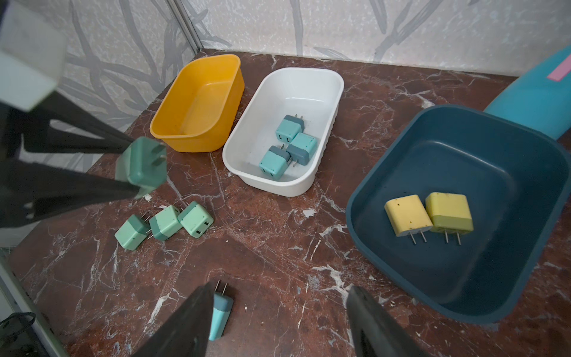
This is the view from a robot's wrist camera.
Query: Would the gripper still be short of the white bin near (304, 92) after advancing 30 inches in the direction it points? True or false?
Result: False.
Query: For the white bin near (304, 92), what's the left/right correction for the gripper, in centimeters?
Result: 5.1 centimeters to the right.
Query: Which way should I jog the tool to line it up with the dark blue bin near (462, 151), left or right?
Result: Right.
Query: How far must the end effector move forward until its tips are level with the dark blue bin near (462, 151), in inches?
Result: 9.3 inches.
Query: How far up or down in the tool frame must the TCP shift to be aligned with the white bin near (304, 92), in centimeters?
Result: 5.2 centimeters up.
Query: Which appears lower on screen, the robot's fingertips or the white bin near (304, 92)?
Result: The robot's fingertips.
